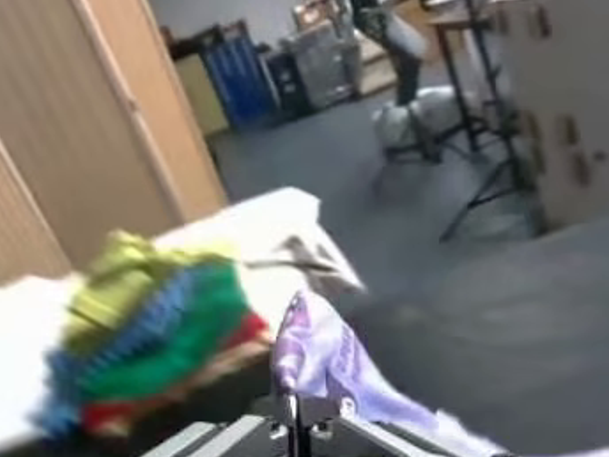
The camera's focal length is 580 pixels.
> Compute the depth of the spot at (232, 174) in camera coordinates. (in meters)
5.258 m.
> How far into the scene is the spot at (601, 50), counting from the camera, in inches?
53.2 in.
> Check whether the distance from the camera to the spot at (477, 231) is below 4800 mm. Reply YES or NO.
YES.
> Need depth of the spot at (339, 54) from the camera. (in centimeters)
600.0 cm.
